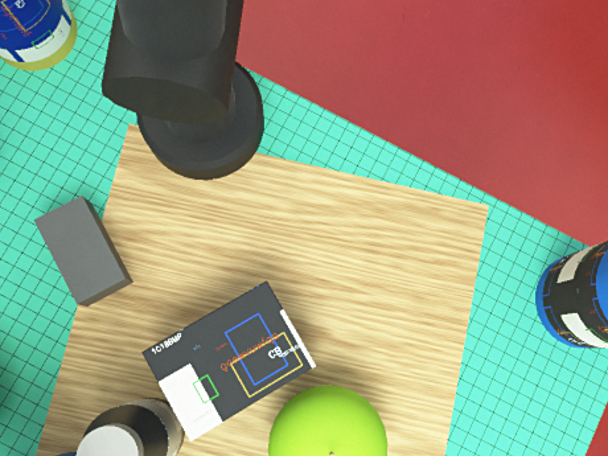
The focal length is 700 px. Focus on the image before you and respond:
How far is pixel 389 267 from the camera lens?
0.486 metres

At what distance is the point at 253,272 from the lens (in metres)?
0.484

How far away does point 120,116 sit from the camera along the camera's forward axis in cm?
50.3

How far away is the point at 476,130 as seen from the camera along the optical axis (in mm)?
1309

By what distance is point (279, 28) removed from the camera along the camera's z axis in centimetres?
133.5

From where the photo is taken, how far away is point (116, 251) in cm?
48.2

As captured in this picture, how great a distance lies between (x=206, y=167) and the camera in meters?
0.463

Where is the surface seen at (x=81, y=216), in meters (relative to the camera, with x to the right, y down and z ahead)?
(-0.143, -0.008, 0.463)

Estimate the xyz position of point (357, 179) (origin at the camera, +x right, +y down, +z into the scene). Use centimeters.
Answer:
(3.8, -3.5, 49.7)

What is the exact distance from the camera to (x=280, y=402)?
46.9 cm

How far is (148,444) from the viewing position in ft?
1.229
